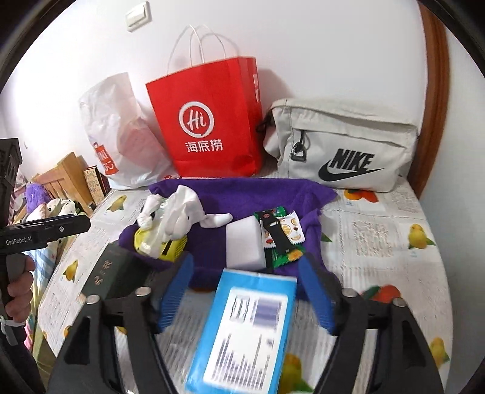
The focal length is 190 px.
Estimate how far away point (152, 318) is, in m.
0.06
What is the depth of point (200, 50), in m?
0.34
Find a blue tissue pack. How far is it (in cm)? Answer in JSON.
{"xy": [239, 353], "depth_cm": 13.9}
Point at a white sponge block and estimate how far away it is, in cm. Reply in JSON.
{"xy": [245, 252], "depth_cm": 24.8}
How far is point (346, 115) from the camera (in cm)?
28.8
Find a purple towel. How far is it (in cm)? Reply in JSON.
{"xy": [239, 197], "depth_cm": 38.4}
